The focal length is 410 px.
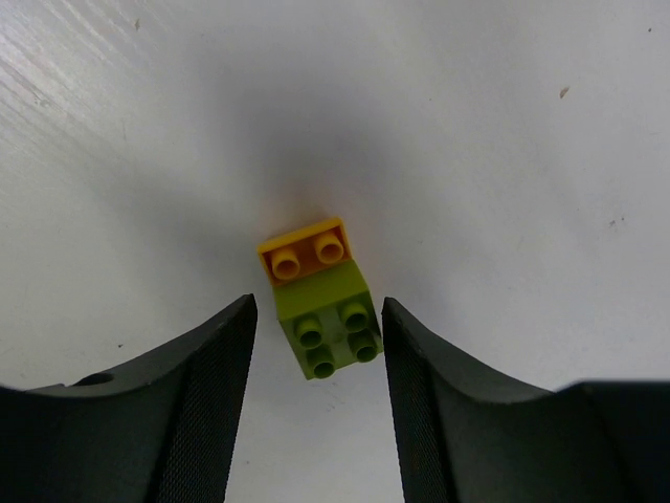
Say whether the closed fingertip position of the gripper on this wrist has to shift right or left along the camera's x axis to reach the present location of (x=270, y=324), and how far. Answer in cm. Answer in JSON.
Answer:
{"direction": "left", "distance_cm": 2.2}

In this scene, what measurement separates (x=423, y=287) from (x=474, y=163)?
0.198ft

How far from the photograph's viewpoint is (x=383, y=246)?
0.570 feet

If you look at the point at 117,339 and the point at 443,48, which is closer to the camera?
the point at 443,48

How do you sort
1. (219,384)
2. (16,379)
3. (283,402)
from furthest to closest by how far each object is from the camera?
(283,402), (16,379), (219,384)

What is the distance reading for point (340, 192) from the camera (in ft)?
0.51

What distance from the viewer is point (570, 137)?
0.555 feet

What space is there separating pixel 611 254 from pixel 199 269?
204mm

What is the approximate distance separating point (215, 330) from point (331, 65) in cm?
9.0

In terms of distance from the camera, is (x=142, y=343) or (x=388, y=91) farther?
(x=142, y=343)

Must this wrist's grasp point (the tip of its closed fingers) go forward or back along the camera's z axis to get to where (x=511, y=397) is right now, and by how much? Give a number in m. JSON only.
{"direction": "back", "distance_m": 0.085}

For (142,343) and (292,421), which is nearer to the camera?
(142,343)

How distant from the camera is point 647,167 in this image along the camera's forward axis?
7.39 inches

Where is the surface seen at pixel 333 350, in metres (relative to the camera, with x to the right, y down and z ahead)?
(0.000, 0.034, 0.144)

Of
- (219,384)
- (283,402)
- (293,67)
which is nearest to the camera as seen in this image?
(219,384)

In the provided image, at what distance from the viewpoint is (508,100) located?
6.06 inches

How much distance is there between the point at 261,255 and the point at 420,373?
0.249 ft

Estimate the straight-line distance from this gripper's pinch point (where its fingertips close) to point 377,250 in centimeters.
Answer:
4.0

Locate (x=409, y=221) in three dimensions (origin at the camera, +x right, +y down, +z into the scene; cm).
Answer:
(3.2, -1.3, 17.1)

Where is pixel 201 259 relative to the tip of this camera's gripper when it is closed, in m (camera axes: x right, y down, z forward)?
(-0.044, -0.016, 0.007)

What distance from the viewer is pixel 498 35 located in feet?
0.46

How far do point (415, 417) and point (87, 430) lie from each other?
6.1 centimetres

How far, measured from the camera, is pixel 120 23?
11.3 centimetres

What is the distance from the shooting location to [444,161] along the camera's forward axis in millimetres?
160

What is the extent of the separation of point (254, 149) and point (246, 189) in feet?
0.05

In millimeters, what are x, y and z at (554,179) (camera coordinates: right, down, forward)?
(97, -33, 178)

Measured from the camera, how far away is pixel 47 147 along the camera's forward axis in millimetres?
124
